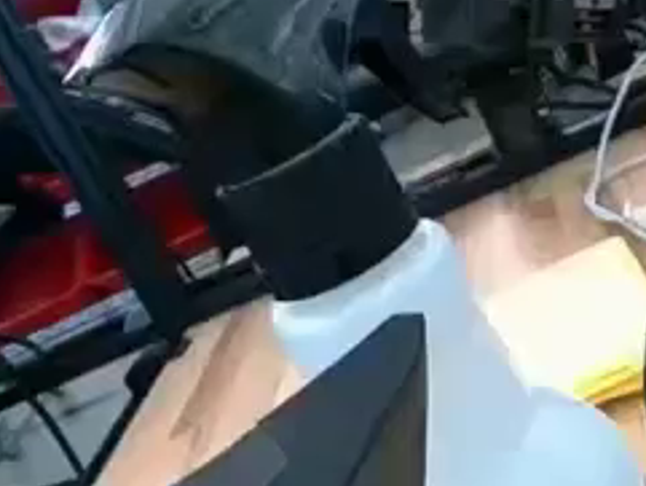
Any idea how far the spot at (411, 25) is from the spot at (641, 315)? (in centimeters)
Approx. 25.7 cm.
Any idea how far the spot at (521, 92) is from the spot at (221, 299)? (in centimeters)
Approx. 33.3 cm.
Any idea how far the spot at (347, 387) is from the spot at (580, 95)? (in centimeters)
Approx. 69.8 cm.
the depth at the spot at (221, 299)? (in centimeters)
Approx. 83.2 cm.
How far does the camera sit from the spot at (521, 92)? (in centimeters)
Approx. 72.3 cm.
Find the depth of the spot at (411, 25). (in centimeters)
Approx. 57.9 cm.
